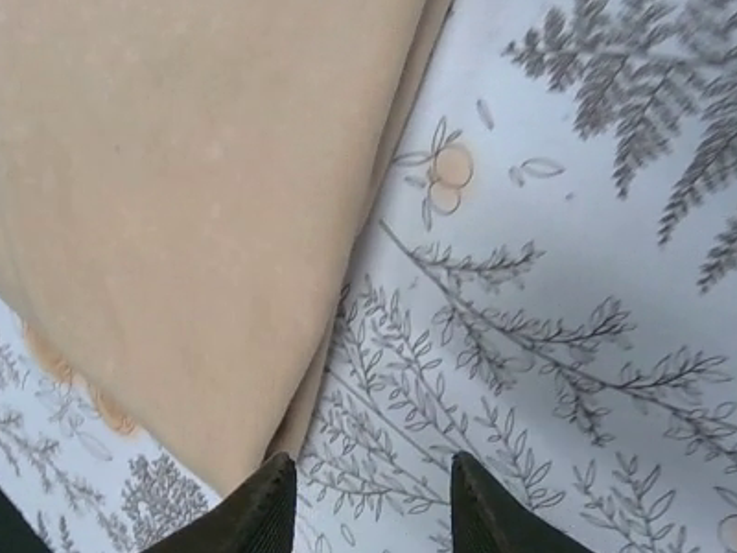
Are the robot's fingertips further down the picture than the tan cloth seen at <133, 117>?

Yes.

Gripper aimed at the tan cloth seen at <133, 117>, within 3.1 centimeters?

No.

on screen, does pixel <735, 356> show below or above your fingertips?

Above.

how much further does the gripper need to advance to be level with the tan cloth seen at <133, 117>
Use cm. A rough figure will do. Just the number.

10

